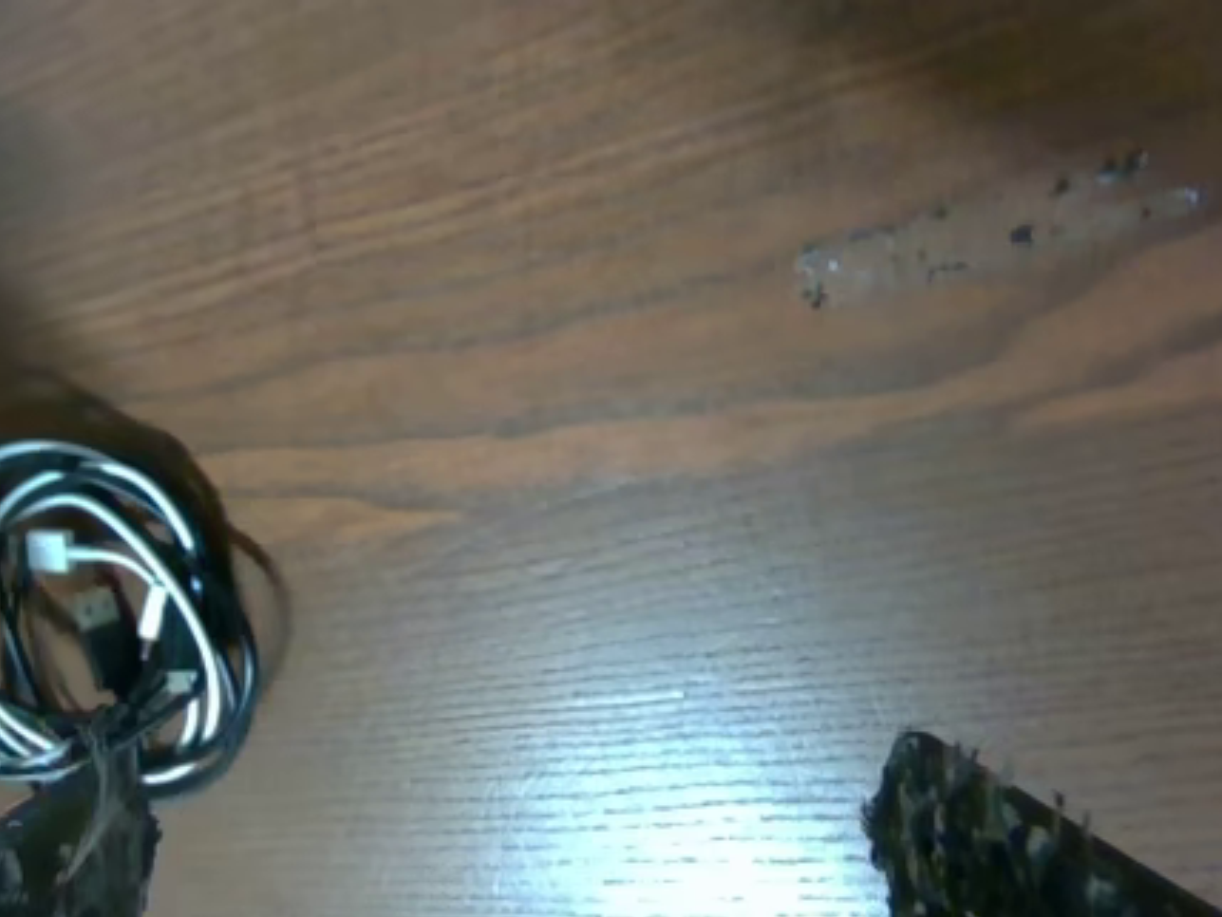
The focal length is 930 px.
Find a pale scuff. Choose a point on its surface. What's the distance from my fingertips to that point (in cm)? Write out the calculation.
Where the fingertips would meet: at (490, 847), depth ~ 9.5 cm
Pale scuff: at (987, 229), depth ~ 20.8 cm
Ahead = object depth - fingertip depth = 20.8 - 9.5 = 11.3 cm
Right of the fingertips ~ 11.2 cm
Down from the fingertips ~ -9.8 cm
Straight-line distance = sqrt(ahead**2 + right**2 + down**2) = sqrt(11.3**2 + 11.2**2 + (-9.8)**2) = 18.7 cm
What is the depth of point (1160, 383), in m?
0.20
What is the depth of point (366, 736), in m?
0.29
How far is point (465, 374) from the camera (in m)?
0.26
